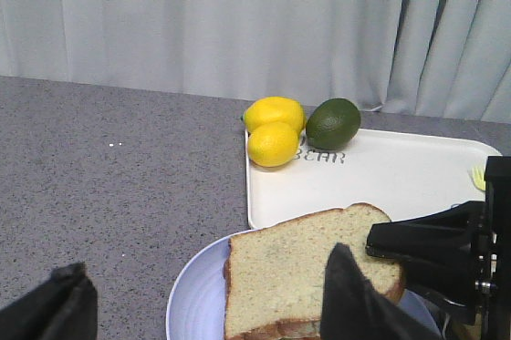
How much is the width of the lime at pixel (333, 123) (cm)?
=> 7.2 cm
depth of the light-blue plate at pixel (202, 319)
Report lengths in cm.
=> 38.1 cm
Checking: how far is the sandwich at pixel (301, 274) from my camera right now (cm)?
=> 35.2 cm
